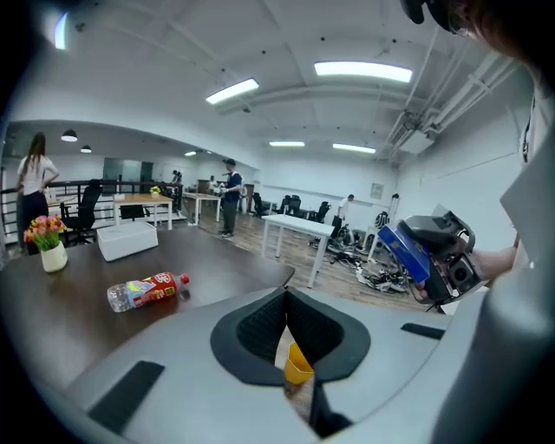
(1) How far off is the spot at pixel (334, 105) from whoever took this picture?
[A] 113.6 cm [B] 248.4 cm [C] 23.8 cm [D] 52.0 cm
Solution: [B] 248.4 cm
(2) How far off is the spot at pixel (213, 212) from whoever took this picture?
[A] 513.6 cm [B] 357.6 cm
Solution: [A] 513.6 cm
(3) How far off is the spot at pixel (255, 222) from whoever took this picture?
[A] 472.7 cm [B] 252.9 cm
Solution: [A] 472.7 cm
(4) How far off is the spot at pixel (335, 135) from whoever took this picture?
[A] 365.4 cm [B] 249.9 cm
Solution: [A] 365.4 cm
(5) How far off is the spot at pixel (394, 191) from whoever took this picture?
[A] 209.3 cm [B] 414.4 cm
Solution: [B] 414.4 cm
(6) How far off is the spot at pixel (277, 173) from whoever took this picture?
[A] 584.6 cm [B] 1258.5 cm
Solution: [A] 584.6 cm
